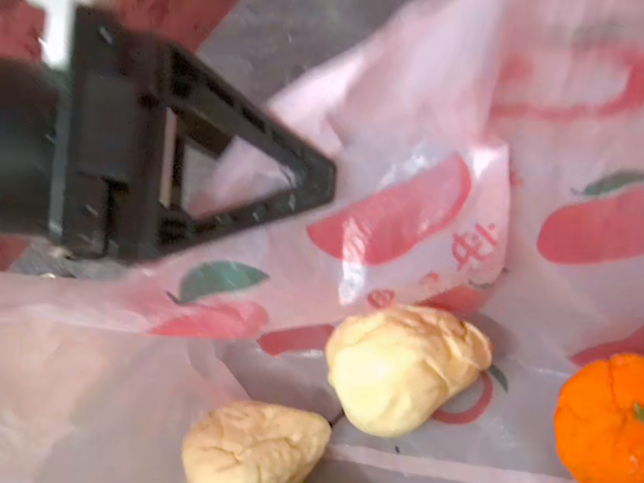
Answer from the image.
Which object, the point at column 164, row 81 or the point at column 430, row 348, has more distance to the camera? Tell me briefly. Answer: the point at column 430, row 348
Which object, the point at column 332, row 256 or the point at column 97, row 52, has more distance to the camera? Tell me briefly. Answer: the point at column 332, row 256
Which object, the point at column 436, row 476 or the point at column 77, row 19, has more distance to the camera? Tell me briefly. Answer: the point at column 436, row 476
